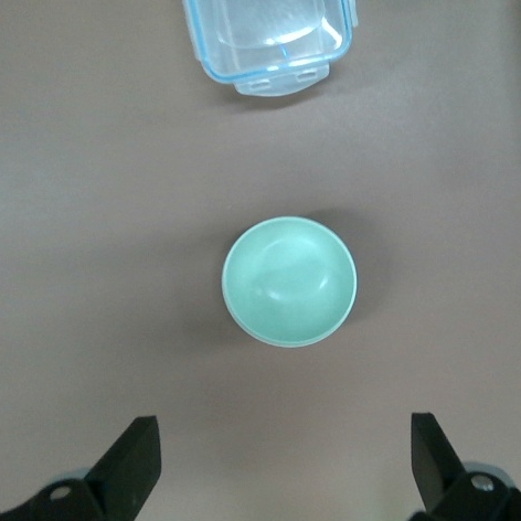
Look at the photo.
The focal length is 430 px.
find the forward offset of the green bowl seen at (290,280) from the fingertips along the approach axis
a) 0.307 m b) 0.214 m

a)

